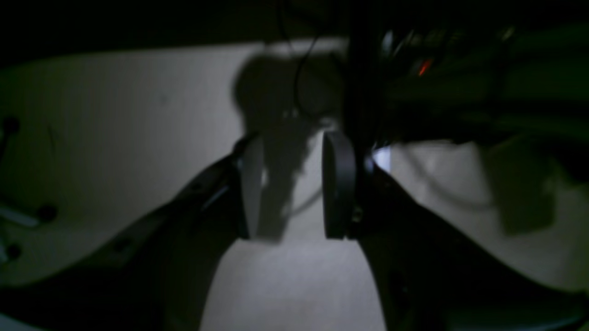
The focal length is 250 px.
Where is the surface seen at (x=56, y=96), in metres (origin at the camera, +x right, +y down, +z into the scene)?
(-0.216, -0.064, 0.219)

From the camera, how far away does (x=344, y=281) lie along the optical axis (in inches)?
8.90

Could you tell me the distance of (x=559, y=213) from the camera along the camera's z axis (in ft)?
0.68

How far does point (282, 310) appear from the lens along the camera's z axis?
0.24m

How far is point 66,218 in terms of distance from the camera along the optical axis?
246 mm

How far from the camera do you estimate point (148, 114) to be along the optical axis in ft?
0.70

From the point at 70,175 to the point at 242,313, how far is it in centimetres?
21.4

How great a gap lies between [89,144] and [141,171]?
55 mm

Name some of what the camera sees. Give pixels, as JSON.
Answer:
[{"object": "red light", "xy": [424, 67]}]

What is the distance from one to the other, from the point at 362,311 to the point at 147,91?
0.892 feet

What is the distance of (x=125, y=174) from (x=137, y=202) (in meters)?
0.03

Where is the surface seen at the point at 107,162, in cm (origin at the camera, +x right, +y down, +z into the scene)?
(-17.6, -0.6, 22.8)

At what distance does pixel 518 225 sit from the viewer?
214mm

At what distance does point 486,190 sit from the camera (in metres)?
0.21

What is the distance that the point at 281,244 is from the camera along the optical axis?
0.741 feet
